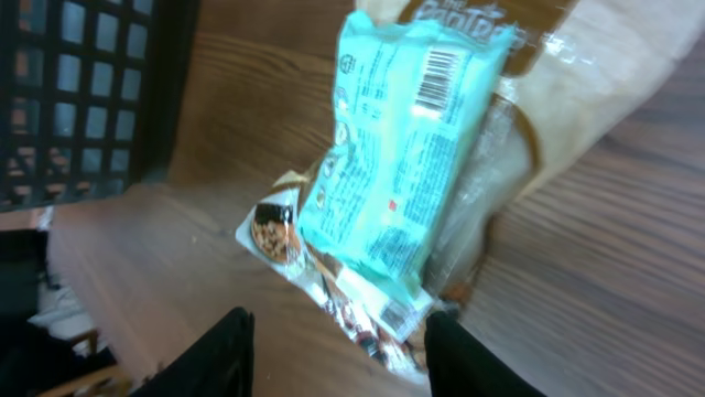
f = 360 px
Q: Please work out how wide the barcode at (442, 60) is. [inches]
A: 0.5 inches or so.
Q: So how long's the barcode at (442, 60), in inches?
A: It's 0.9 inches long.
